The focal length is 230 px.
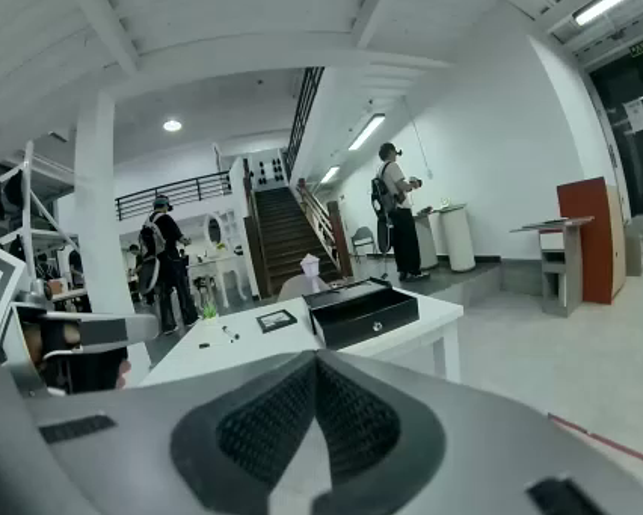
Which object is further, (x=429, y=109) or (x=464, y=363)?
(x=429, y=109)

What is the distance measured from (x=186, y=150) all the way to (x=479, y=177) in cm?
836.9

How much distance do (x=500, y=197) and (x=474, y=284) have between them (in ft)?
3.310

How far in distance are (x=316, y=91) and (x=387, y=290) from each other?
149.47 inches

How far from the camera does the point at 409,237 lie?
260.7cm

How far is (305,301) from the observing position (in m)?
0.664

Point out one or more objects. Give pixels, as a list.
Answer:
- box [363,314]

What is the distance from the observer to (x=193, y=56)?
1.362 metres

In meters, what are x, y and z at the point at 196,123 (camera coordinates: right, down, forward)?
(-4.171, -4.433, 6.257)

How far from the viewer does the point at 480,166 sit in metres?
2.210

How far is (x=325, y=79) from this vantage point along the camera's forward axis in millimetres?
2497

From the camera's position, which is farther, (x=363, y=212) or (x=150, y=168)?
(x=150, y=168)

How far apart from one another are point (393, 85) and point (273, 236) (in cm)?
384.3

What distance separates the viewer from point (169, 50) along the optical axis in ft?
4.260

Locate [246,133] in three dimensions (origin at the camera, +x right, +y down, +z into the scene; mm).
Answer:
(-2630, -4324, 7082)

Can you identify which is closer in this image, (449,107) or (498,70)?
(498,70)

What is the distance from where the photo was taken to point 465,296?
84.80 inches

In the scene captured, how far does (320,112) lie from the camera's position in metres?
3.050
